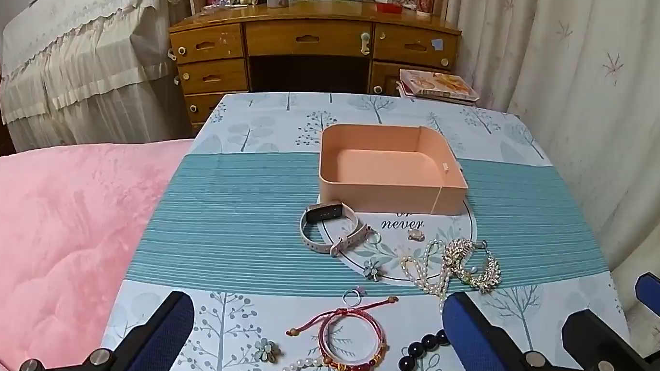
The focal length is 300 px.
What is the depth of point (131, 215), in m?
0.53
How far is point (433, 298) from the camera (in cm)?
27.7
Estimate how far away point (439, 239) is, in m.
0.33
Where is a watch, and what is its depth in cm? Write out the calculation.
Pixel: (325, 211)
Edge pixels: (308, 206), (348, 247)
Apparent size = sqrt((348 - 308)^2 + (247 - 206)^2) = 57 px
Physical size ≈ 6.4 cm
Distance = focal length * physical size / apparent size = 300 * 6.4 / 57 = 33.7 cm
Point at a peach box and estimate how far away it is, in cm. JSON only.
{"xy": [371, 168], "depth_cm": 41.0}
